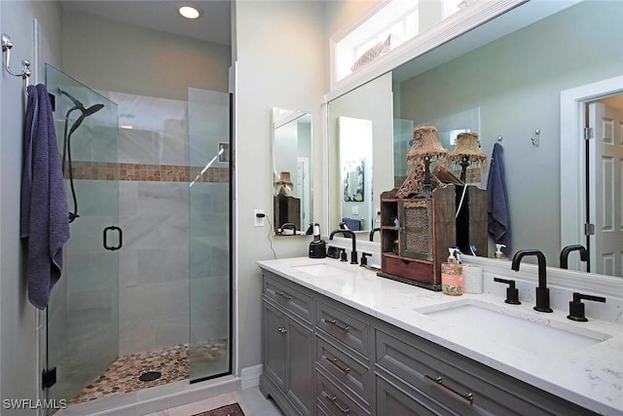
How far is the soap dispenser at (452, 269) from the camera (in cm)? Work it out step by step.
Edge pixels: (452, 248), (452, 296)
Real size ≈ 21.8 cm
Size in pixels = 296 − 248 = 48 px
Focal length ≈ 330 px
Depth = focal length × real size / size in pixels = 330 × 21.8 / 48 = 149.9 cm
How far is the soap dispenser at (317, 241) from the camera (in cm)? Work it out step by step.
Edge pixels: (317, 223), (317, 258)
Real size ≈ 27.9 cm
Size in pixels = 258 − 223 = 35 px
Depth = focal length × real size / size in pixels = 330 × 27.9 / 35 = 263.1 cm
